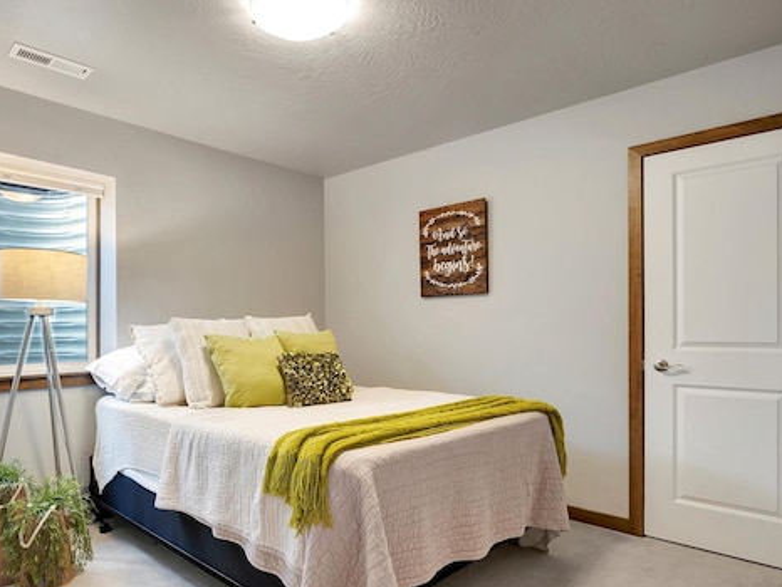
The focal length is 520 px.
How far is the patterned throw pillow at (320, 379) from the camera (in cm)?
271.9
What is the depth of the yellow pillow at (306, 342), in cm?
299.9
